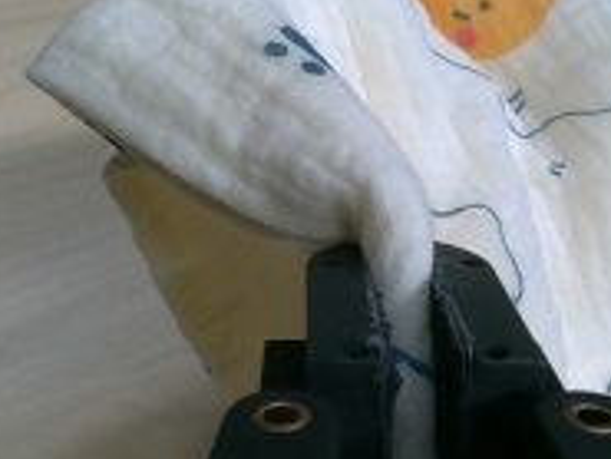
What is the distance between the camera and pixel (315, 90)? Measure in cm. 9.0
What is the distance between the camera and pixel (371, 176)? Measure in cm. 8.8
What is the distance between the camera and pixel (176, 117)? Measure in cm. 9.1
